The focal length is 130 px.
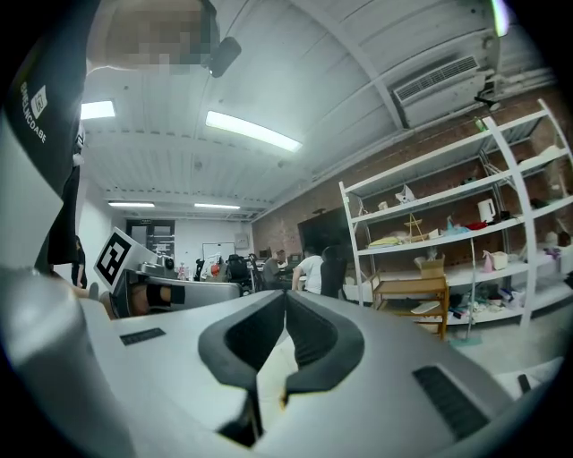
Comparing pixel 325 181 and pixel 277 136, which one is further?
pixel 325 181

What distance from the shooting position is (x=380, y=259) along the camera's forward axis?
5.858ft

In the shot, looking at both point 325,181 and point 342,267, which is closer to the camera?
point 342,267

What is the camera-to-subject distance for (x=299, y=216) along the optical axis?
3.335 metres

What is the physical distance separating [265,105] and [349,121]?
1.212 metres

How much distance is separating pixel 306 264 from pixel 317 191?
1.798m

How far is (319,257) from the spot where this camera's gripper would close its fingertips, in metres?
1.740

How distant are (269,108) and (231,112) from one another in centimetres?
45.6

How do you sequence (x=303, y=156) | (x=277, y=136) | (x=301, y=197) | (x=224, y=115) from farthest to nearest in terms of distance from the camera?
(x=301, y=197) → (x=303, y=156) → (x=277, y=136) → (x=224, y=115)

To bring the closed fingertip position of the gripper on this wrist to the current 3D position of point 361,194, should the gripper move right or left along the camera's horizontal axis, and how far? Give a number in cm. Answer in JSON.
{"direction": "right", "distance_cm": 110.7}

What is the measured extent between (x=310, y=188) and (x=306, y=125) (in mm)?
1462

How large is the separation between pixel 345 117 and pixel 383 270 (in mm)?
2298

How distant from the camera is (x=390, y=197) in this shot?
167.3 cm

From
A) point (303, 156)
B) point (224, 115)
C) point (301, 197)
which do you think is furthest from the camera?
point (301, 197)

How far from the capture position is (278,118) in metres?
1.503

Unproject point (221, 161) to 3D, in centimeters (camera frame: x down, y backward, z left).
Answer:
(-115.8, -216.8, 118.3)

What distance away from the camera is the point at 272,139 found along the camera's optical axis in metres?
1.445

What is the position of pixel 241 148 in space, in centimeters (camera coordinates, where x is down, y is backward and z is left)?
(-124.3, -196.0, 74.4)

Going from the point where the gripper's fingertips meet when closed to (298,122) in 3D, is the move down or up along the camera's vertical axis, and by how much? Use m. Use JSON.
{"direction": "up", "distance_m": 1.476}

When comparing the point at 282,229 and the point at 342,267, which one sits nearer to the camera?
the point at 342,267

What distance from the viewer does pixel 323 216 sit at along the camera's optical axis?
2.219m

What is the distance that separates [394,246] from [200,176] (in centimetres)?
341.4

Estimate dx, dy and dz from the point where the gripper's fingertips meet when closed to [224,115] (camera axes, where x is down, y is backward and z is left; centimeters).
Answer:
(-110.1, -90.5, 59.4)

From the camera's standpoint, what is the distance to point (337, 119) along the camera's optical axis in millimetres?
1562

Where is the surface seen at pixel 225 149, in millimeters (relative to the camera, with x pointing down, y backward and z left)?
(-1158, -1803, 947)

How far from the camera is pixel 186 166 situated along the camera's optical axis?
81.06 inches

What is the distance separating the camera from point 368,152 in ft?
6.027
